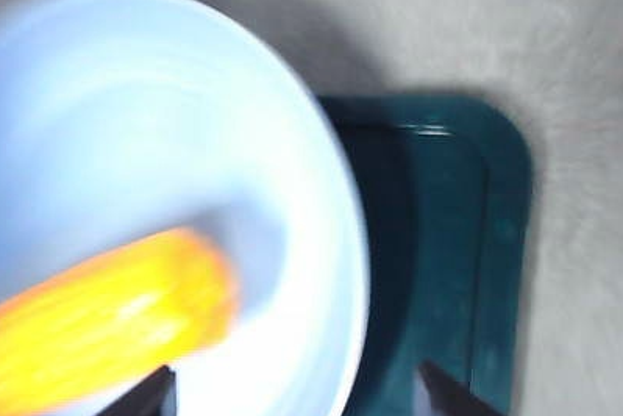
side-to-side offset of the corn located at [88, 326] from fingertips 0.068 m left
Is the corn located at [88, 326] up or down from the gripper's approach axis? down
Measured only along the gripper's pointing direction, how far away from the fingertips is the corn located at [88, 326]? 0.097 m
